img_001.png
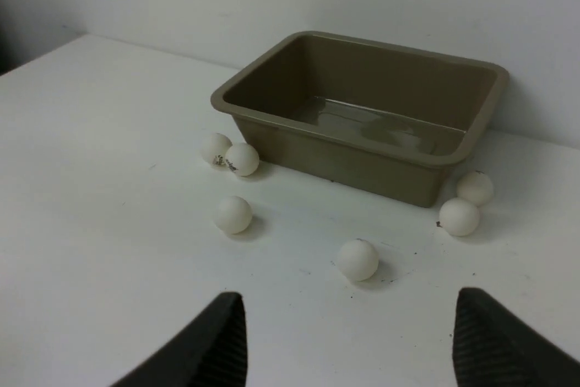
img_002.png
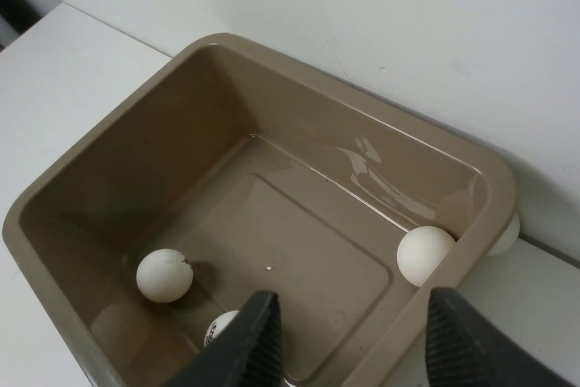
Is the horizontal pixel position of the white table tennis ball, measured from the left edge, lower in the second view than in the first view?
yes

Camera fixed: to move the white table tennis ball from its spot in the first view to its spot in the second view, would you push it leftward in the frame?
yes

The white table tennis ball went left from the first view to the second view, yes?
yes

